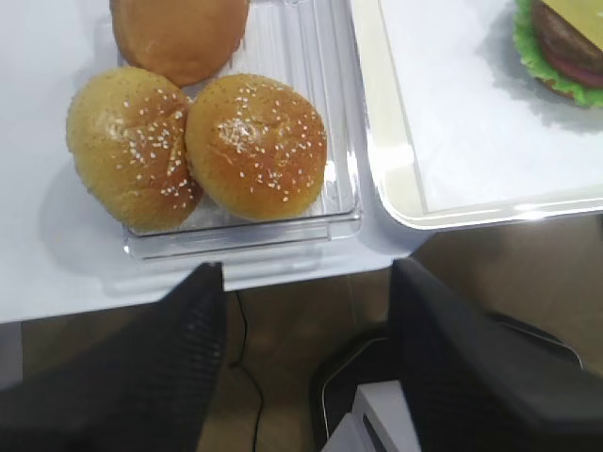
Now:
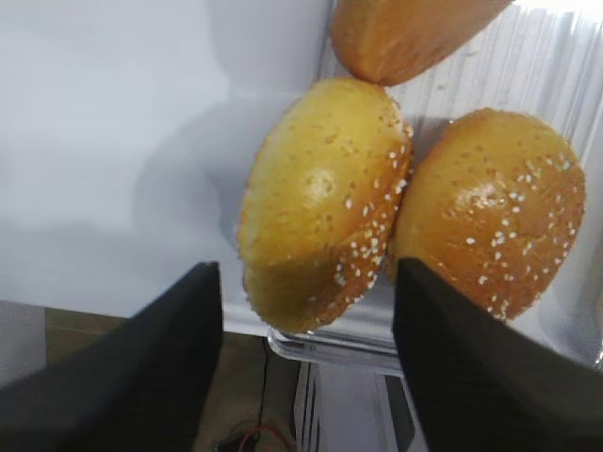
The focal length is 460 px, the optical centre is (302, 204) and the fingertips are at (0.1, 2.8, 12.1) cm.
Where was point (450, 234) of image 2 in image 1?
[208, 126]
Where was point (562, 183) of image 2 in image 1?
[278, 96]
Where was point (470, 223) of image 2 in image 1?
[217, 117]
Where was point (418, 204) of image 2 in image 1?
[190, 121]
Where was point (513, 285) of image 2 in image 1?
[269, 157]
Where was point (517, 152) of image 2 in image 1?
[239, 81]
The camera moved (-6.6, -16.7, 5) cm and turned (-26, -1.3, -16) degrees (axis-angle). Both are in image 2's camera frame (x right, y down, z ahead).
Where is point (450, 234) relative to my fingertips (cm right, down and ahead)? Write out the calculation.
In image 1: (208, 126)
Lens distortion: small
With the camera's turn undone = (208, 126) rotated by (26, 1.3, 16) degrees = (263, -151)
Disparity in y = -151 - 234 = -385 px
Pixels from centre = -151 - 204 = -355 px
Depth = (focal length × move down - pixels from centre × move ahead) / disparity = (460 × (-16.7) - (-355) × 5) / (-385) = (-7682 - (-1775)) / (-385) = -5907 / (-385) = 15.3 cm
Right of the camera = (x - centre x) × depth / focal length = (450 - 302) × 15.3 / 460 = 4.9 cm
Down from the camera = (y - centre y) × depth / focal length = (234 - 204) × 15.3 / 460 = 1.0 cm
From the fingertips = (right, down, depth) - fingertips = (4.9, 1.0, 15.3) - (0.1, 2.8, 12.1) = (4.8, -1.8, 3.2) cm
Would closing now pinch that exact spot? no
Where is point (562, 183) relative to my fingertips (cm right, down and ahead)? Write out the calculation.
In image 1: (278, 96)
Lens distortion: small
With the camera's turn undone = (278, 96) rotated by (26, 1.3, 16) degrees = (357, -170)
Disparity in y = -170 - 183 = -353 px
Pixels from centre = -170 - 204 = -374 px
Depth = (focal length × move down - pixels from centre × move ahead) / disparity = (460 × (-16.7) - (-374) × 5) / (-353) = (-7682 - (-1870)) / (-353) = -5812 / (-353) = 16.5 cm
Right of the camera = (x - centre x) × depth / focal length = (562 - 302) × 16.5 / 460 = 9.3 cm
Down from the camera = (y - centre y) × depth / focal length = (183 - 204) × 16.5 / 460 = -0.8 cm
From the fingertips = (right, down, depth) - fingertips = (9.3, -0.8, 16.5) - (0.1, 2.8, 12.1) = (9.2, -3.6, 4.4) cm
Would closing now pinch that exact spot? no
